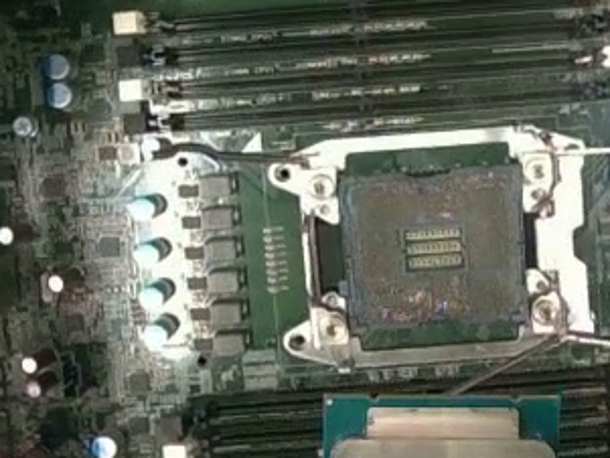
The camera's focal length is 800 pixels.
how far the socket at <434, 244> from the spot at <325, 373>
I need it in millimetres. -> about 57 millimetres
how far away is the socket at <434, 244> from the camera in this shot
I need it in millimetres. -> about 261 millimetres
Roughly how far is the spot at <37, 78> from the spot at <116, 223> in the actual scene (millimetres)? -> about 54 millimetres
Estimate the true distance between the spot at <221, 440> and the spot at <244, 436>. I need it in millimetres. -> about 7 millimetres
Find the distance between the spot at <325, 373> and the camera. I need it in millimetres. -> about 273 millimetres
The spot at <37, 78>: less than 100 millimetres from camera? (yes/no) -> no
